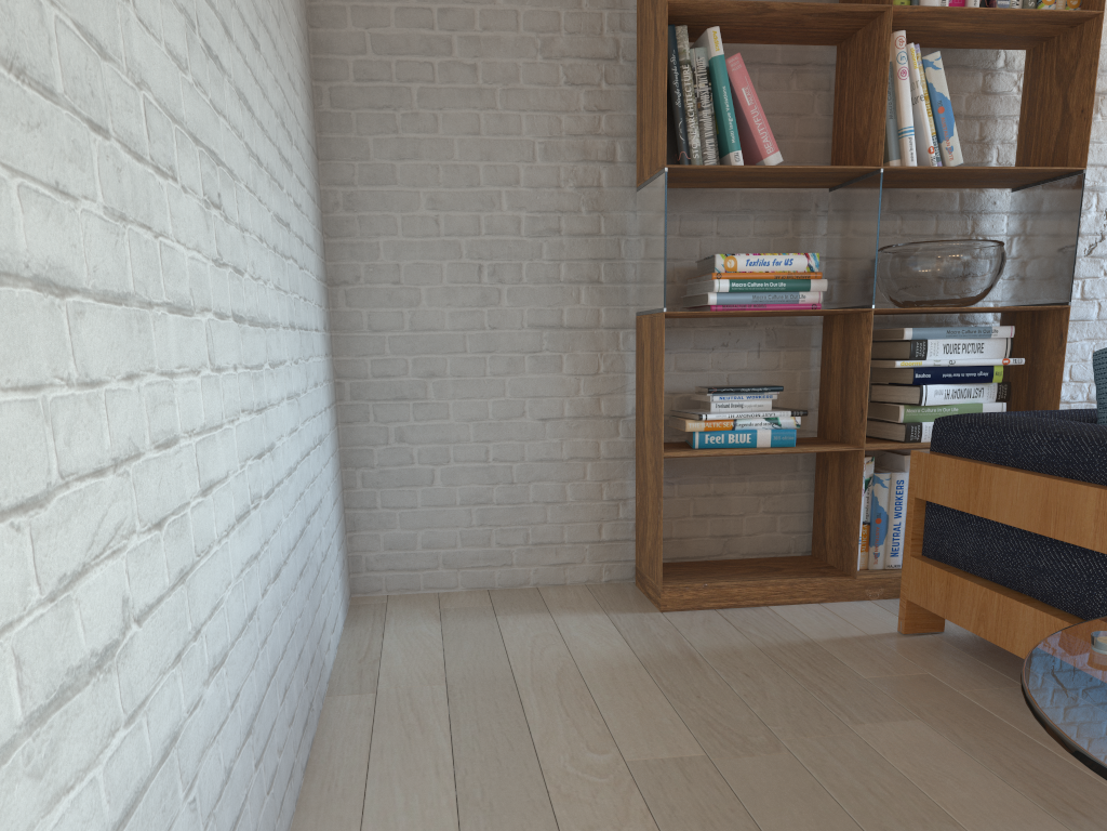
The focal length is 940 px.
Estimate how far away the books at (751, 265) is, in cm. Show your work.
Edge pixels: (697, 264), (820, 262)
Actual size ≈ 39.1 cm
Size in pixels = √((820 - 697)² + (264 - 262)²) = 123 px
Depth = focal length · actual size / size in pixels = 940 · 39.1 / 123 = 298.8 cm
